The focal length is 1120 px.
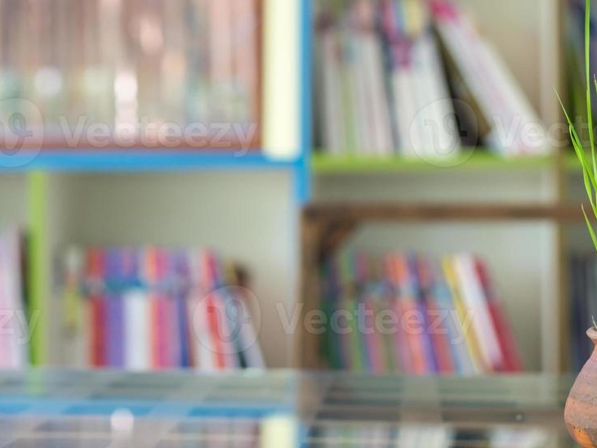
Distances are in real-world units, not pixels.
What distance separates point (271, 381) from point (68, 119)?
1260mm

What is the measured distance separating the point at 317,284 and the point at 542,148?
791 millimetres

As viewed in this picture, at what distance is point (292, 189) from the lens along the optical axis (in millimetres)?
2365

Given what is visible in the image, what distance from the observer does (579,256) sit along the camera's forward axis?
2313mm

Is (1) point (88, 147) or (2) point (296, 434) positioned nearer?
(2) point (296, 434)

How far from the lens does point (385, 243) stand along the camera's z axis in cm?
248

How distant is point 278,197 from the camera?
2.53 meters

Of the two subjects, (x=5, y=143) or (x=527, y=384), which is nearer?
(x=527, y=384)

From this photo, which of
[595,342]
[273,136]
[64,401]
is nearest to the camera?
[595,342]

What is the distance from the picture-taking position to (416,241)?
2491 mm

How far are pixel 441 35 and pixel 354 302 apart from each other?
1.88ft

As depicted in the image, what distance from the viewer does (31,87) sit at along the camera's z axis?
2.31 metres

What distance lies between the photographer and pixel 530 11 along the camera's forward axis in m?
2.45

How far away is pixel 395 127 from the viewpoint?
2.26 m

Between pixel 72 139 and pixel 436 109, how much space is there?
0.75m

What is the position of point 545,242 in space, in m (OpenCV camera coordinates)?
(0.53, 0.04, 2.42)

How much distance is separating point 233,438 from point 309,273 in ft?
2.39

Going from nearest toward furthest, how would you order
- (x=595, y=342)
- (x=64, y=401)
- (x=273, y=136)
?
(x=595, y=342)
(x=64, y=401)
(x=273, y=136)

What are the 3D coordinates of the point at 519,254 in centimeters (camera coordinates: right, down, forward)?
(49, 7, 248)

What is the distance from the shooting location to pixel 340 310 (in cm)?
224

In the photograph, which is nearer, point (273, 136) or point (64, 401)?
point (64, 401)

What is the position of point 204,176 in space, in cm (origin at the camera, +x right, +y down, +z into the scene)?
(-21, -11, 255)

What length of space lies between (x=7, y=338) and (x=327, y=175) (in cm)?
76
